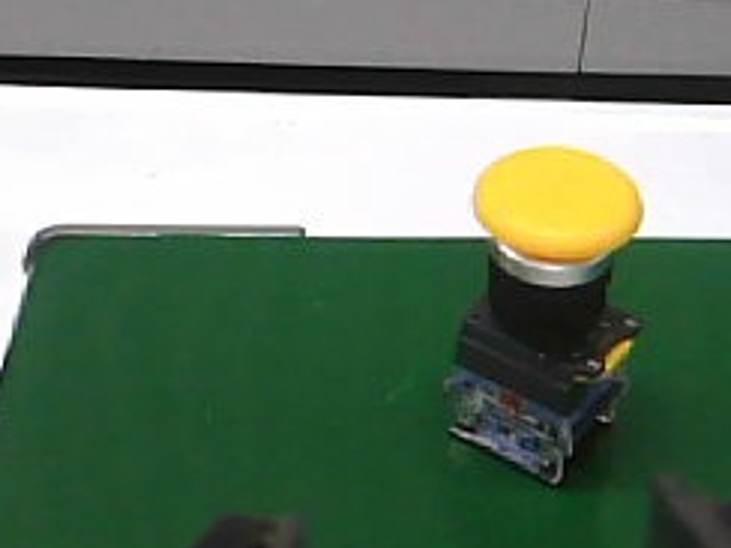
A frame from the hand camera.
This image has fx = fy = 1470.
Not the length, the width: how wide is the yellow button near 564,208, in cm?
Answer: It measures about 3.6 cm.
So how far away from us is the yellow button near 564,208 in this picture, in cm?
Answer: Depth: 31.8 cm.
